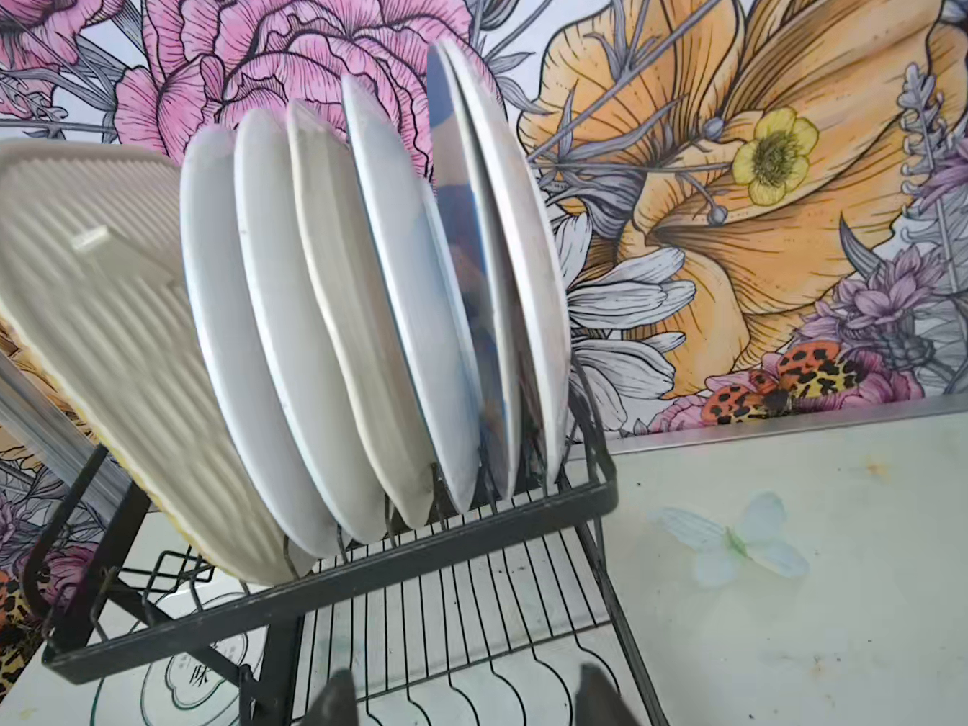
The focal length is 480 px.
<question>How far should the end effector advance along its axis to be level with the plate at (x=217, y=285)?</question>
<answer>9.6 cm.</answer>
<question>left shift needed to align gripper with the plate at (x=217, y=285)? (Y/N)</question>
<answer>Y.</answer>
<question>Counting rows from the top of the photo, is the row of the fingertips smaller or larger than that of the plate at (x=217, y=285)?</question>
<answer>Larger.</answer>
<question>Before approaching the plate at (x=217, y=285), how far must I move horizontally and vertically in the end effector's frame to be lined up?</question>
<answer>Left: 7.7 cm, up: 5.3 cm.</answer>
